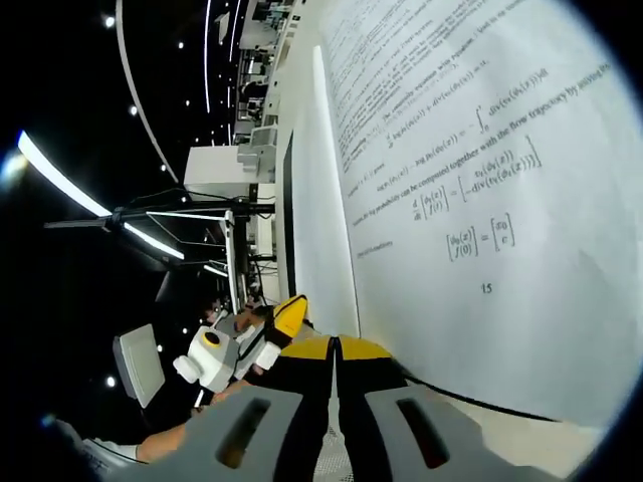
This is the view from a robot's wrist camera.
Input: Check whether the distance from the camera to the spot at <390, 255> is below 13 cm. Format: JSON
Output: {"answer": true}
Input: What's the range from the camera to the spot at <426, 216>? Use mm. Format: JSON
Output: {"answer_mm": 61}
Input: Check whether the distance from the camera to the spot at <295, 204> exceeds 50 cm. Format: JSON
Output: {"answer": false}
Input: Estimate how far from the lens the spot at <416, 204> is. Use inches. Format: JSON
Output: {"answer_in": 2.6}
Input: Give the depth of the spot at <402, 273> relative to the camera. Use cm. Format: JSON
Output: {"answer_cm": 7.5}
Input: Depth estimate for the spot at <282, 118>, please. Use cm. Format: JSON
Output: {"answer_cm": 51.8}
